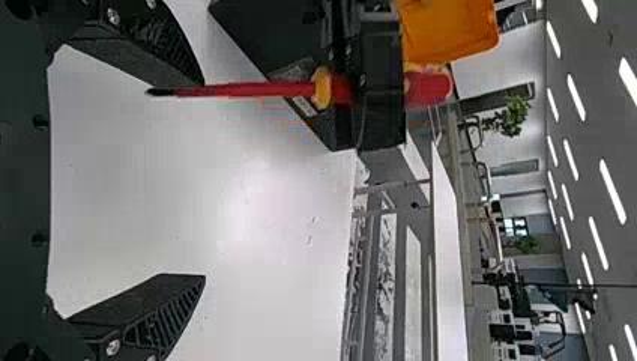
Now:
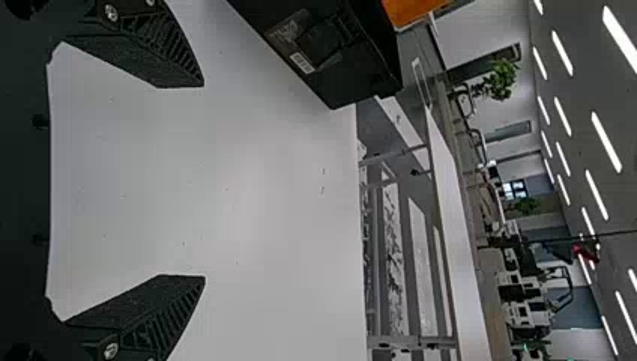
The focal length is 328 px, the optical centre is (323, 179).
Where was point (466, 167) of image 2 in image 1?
[469, 199]
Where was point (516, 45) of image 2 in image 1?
[530, 84]
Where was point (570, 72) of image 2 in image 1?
[582, 118]
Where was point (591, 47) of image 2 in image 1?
[605, 96]
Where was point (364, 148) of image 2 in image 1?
[367, 172]
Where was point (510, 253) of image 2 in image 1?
[504, 291]
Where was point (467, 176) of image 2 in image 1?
[470, 208]
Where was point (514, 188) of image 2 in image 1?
[515, 225]
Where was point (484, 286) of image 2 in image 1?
[475, 323]
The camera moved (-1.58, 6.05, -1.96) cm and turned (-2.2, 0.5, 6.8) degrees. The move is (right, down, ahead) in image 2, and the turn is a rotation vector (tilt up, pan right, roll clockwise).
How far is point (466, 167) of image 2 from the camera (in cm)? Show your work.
In image 1: (469, 199)
Lens distortion: small
Corrected for the turn = (469, 199) rotated by (2.2, -0.5, -6.8) degrees = (466, 169)
Parallax in y = 169 - 167 = 2 px, too small to triangulate
Depth by eye ≈ 744.4 cm
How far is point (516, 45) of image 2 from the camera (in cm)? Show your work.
In image 1: (530, 84)
Lens distortion: small
Corrected for the turn = (530, 84) rotated by (2.2, -0.5, -6.8) degrees = (515, 47)
Parallax in y = 47 - 45 = 2 px, too small to triangulate
Depth by eye ≈ 850.3 cm
